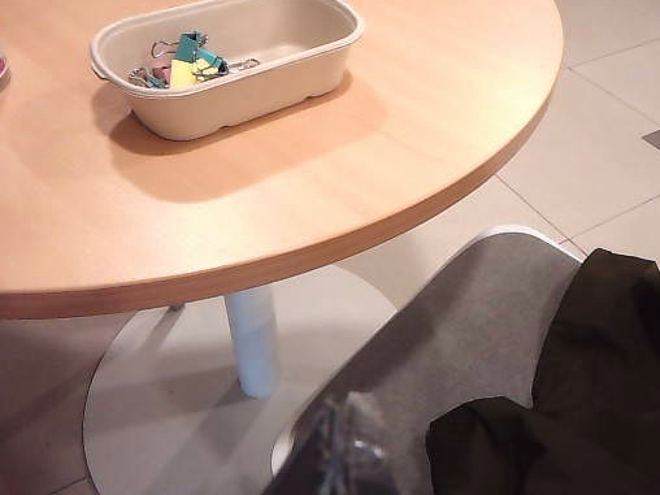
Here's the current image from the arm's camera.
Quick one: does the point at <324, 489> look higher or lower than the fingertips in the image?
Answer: Lower
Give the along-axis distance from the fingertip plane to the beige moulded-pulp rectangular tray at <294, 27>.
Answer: ~43.2 centimetres
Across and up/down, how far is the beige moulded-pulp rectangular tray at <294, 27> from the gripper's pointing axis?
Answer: Left: 8.3 centimetres; down: 7.0 centimetres
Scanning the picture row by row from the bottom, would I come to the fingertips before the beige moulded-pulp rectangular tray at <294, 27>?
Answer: Yes
